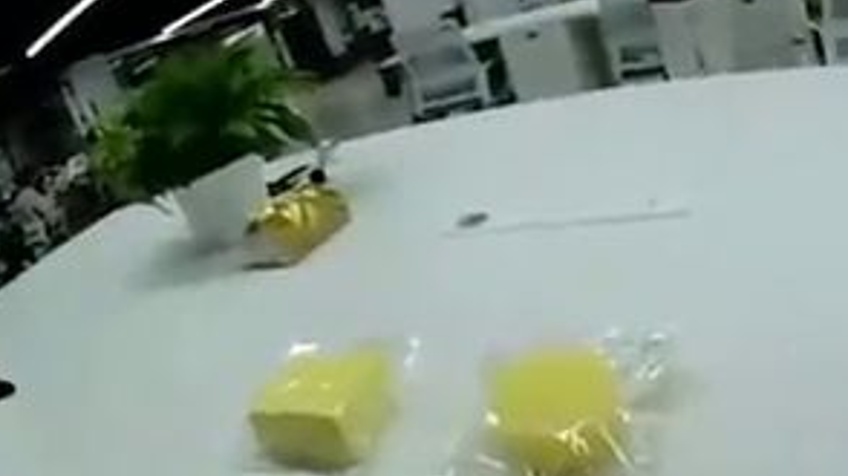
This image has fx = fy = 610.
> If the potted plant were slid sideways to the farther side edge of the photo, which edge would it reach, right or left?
right
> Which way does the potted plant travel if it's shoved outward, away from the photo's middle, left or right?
left
